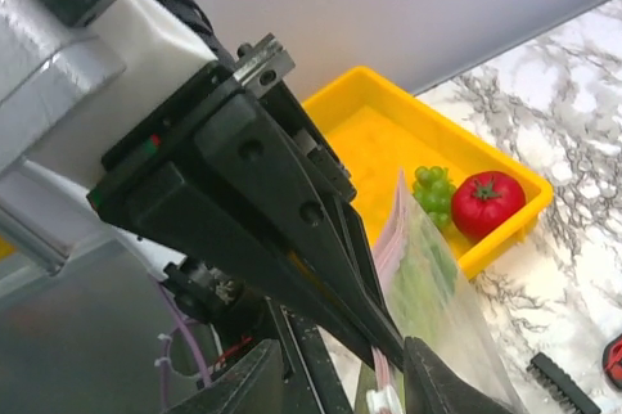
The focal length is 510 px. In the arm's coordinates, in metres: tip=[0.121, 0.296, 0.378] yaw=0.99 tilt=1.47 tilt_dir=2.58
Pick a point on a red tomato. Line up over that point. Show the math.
Red tomato: pixel (488, 198)
Spot straight below the gripper: (375, 403)
Offset right in the image ≈ 0.078 m
Offset up in the image ≈ 0.310 m
Image right, in the arm's axes = (cos(yaw), sin(yaw)) = (cos(0.99), sin(0.99)) = (0.549, 0.836)
Image up, in the arm's axes = (-sin(yaw), cos(yaw)) = (-0.836, 0.549)
Move = offset right * image right + offset up * image up = 0.078 * (0.549, 0.836) + 0.310 * (-0.836, 0.549) = (-0.216, 0.235) m
Goal = tip + move = (0.121, 0.296) + (-0.216, 0.235) = (-0.095, 0.531) m
Length of the move = sqrt((-0.216)^2 + 0.235^2) = 0.319 m
Lined up before moving (within 0.02 m)? 0.319 >= 0.02, so no
